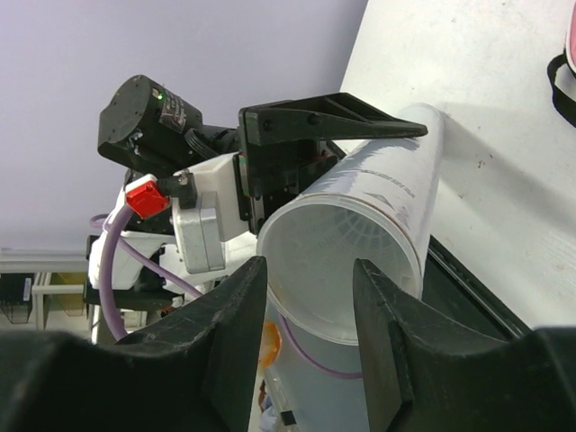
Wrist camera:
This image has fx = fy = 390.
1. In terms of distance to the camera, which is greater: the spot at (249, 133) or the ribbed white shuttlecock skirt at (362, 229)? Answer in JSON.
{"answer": "spot at (249, 133)"}
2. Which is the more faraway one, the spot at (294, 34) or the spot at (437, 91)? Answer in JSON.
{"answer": "spot at (294, 34)"}
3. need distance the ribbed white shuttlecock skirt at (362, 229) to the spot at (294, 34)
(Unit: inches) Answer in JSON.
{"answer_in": 22.7}
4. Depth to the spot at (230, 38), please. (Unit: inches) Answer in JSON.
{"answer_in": 26.0}
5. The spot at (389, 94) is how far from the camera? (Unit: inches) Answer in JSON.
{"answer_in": 23.0}
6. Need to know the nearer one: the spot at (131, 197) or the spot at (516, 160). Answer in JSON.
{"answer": "spot at (131, 197)"}
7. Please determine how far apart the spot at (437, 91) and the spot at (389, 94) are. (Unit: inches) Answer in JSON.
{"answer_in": 4.1}
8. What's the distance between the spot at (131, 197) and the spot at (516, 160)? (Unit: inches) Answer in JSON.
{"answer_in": 14.2}
